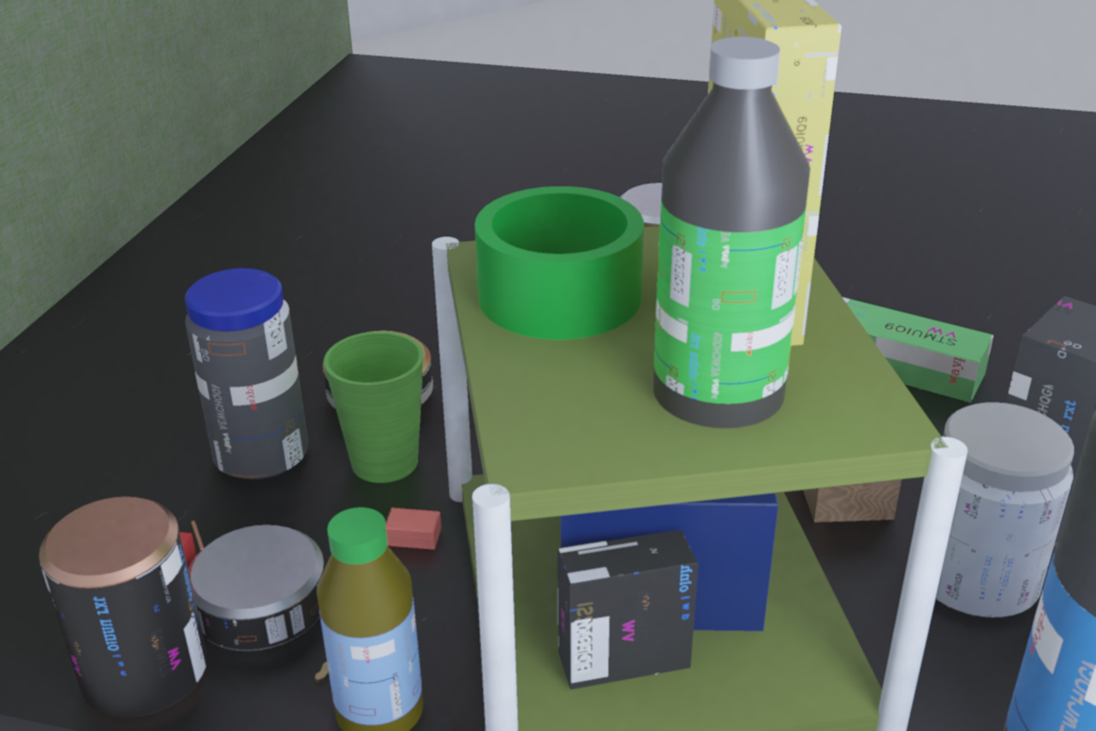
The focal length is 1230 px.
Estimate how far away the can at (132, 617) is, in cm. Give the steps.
Actual size ≈ 12.6 cm
Endpoints: (95, 501), (161, 709)
Apparent size = √((161 - 95)² + (709 - 501)²) = 218 px
Depth = focal length × actual size / apparent size = 1230 × 12.6 / 218 = 71.1 cm
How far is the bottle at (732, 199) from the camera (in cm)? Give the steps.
Actual size ≈ 18.4 cm
Endpoints: (708, 426), (750, 38)
Apparent size = √((750 - 708)² + (426 - 38)²) = 390 px
Depth = focal length × actual size / apparent size = 1230 × 18.4 / 390 = 58.0 cm
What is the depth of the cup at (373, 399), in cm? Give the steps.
Actual size ≈ 10.8 cm
Endpoints: (373, 332), (373, 481)
Apparent size = 481 - 332 = 149 px
Depth = focal length × actual size / apparent size = 1230 × 10.8 / 149 = 89.2 cm
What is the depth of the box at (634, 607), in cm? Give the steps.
Actual size ≈ 7.8 cm
Endpoints: (558, 620), (695, 598)
Apparent size = √((695 - 558)² + (620 - 598)²) = 139 px
Depth = focal length × actual size / apparent size = 1230 × 7.8 / 139 = 69.0 cm
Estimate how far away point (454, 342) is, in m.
0.800
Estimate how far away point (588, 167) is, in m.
1.355
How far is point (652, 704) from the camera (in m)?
0.694
